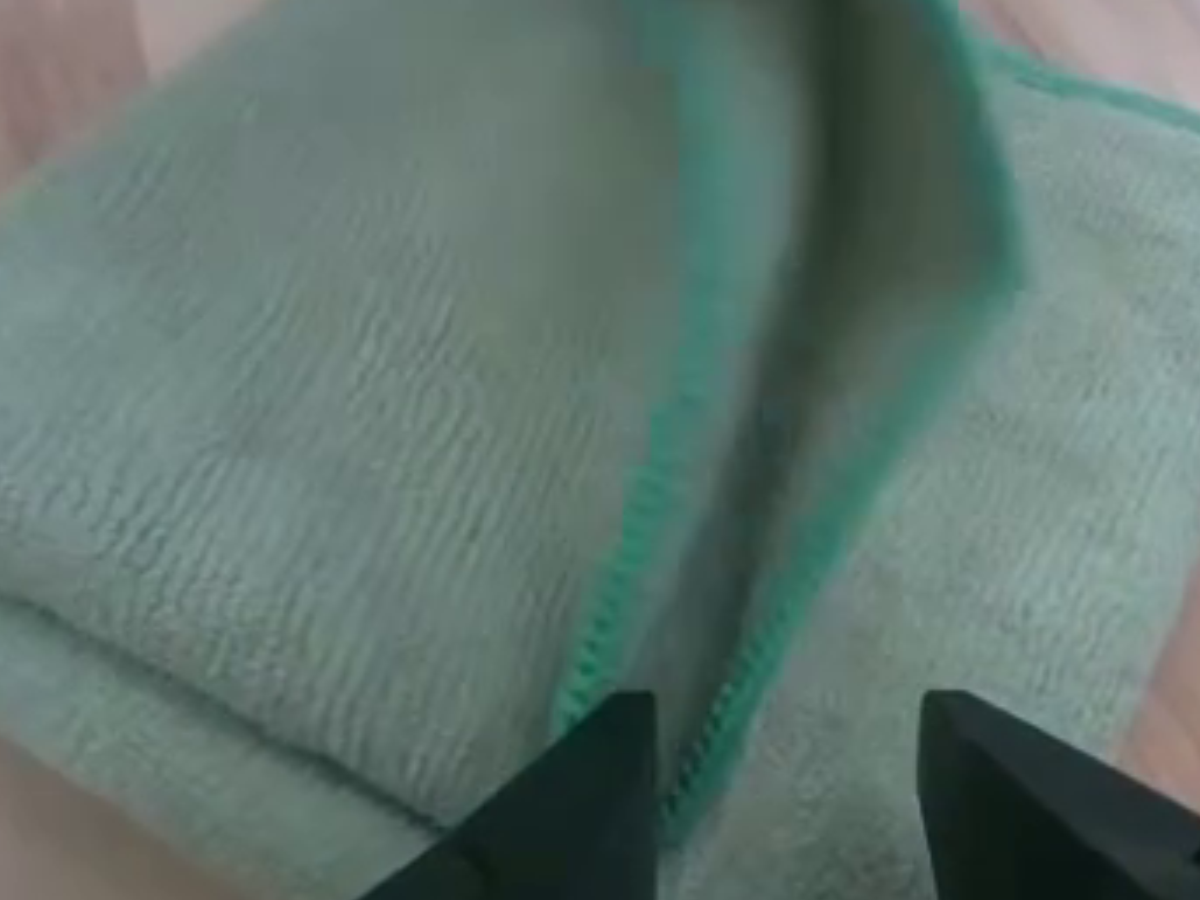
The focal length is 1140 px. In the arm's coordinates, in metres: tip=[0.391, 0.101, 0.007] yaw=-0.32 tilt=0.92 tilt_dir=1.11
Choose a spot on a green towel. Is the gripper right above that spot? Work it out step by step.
Green towel: pixel (620, 323)
Where the gripper would land: (748, 786)
Gap right in the image ≈ -0.017 m
Gap up in the image ≈ 0.052 m
Image right, in the arm's axes = (cos(yaw), sin(yaw)) = (cos(-0.32), sin(-0.32)) = (0.949, -0.315)
Image up, in the arm's axes = (-sin(yaw), cos(yaw)) = (0.315, 0.949)
Move = gap right × image right + gap up × image up = -0.017 × (0.949, -0.315) + 0.052 × (0.315, 0.949) = (0.000, 0.055) m
New position = tip + move = (0.391, 0.101) + (0.000, 0.055) = (0.391, 0.156) m
Distance to move = √(0.000² + 0.055²) = 0.055 m
Lined up (within 0.02 m)? 0.055 ≥ 0.02, so no
